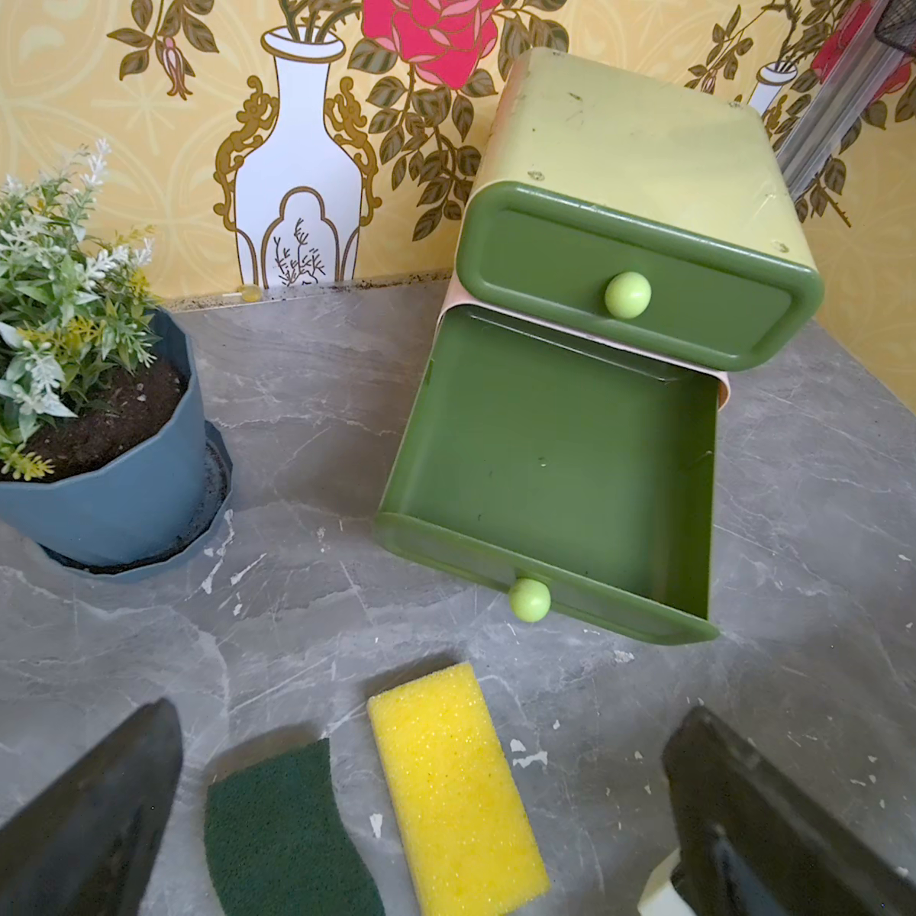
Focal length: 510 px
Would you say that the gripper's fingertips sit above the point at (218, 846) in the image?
Yes.

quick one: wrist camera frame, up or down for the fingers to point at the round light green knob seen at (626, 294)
Move the hand up.

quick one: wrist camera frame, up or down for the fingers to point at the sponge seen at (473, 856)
Move the hand down.

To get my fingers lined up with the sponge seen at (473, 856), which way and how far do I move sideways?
My estimate is 3.2 centimeters to the right.

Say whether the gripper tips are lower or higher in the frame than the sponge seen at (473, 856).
In the frame, the gripper tips appear higher than the sponge seen at (473, 856).

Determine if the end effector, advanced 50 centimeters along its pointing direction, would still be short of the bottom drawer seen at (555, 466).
No.

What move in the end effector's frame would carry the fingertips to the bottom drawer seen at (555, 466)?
The gripper should go 10.0 centimeters to the right, 8.9 centimeters down and 25.6 centimeters forward.

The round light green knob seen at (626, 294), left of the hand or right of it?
Right, as far as I can tell.

